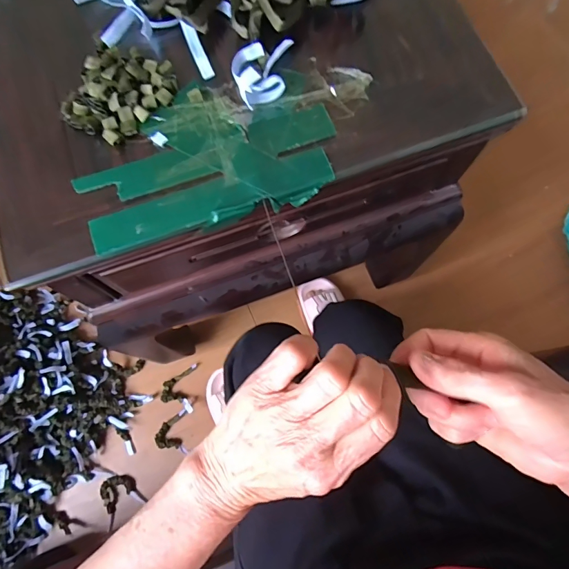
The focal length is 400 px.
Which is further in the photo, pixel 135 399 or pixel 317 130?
pixel 135 399

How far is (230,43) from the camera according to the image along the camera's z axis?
0.450 meters

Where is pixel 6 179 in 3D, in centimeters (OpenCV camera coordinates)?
(-28.3, -10.7, 40.3)

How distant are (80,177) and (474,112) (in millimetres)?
418

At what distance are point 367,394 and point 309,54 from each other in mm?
404

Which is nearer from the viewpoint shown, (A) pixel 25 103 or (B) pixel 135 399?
(A) pixel 25 103

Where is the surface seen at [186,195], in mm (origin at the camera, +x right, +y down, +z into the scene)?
(-99, -90, 400)

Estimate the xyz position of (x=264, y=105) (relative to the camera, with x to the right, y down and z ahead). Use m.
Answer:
(-0.021, -0.192, 0.426)

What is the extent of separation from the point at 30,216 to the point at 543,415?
453 millimetres

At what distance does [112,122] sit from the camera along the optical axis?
0.412 metres

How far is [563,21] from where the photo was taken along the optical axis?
1.083m

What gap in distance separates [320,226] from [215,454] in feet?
1.180

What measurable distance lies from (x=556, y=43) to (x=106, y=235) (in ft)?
4.286

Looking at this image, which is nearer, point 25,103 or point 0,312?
point 25,103

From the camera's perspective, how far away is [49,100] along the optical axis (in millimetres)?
436

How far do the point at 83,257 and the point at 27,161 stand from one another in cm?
12.7

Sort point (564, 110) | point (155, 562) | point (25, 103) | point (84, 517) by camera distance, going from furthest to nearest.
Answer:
point (564, 110) → point (84, 517) → point (25, 103) → point (155, 562)

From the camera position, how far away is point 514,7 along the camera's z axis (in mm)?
1150

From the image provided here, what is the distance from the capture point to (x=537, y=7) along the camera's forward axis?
3.610ft

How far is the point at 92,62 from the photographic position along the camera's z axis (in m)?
0.420

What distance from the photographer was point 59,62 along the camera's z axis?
1.470 feet

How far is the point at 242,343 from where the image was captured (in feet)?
1.825

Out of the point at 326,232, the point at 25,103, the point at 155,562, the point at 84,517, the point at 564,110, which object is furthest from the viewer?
the point at 564,110
